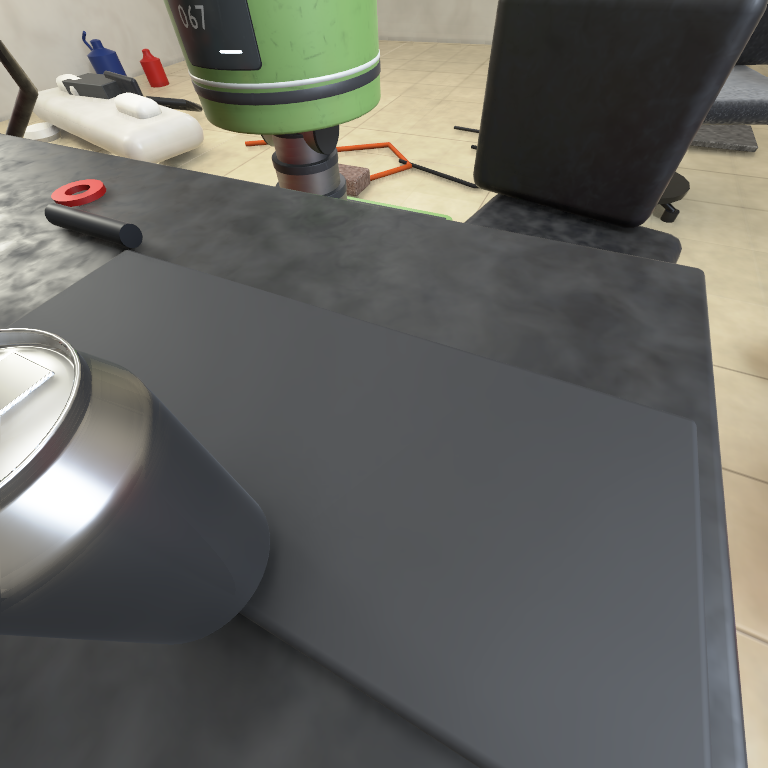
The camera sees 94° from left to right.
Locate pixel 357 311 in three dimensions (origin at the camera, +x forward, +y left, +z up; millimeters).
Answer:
(301, 22, 61)

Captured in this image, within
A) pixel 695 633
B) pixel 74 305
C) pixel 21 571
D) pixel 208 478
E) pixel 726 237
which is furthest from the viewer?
pixel 726 237

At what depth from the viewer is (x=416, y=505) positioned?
0.172 m

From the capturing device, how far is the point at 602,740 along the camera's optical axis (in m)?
0.121

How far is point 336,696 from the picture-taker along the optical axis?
0.498 feet

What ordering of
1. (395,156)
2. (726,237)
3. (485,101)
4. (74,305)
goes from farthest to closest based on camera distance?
(395,156) > (726,237) > (485,101) > (74,305)

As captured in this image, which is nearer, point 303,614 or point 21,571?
point 21,571

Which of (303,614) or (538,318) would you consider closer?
(303,614)

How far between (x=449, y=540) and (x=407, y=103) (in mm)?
4189

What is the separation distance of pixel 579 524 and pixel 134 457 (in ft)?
0.570

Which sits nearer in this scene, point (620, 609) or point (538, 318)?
point (620, 609)

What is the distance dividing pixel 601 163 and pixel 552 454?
94.9 cm

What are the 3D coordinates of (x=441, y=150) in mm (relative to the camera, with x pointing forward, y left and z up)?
(2657, -427, 1734)

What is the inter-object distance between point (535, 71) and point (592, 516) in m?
1.018

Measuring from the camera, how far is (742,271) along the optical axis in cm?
166.1

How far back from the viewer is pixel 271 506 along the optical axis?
174 mm

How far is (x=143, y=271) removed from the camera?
30.1 centimetres

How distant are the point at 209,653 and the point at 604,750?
15.9cm

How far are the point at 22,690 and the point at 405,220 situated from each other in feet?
1.404

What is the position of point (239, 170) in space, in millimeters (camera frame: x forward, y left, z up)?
(2593, 1048, 1548)

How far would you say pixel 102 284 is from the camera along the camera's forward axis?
292mm

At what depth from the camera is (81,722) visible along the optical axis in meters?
0.150

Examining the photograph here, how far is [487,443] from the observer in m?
0.190
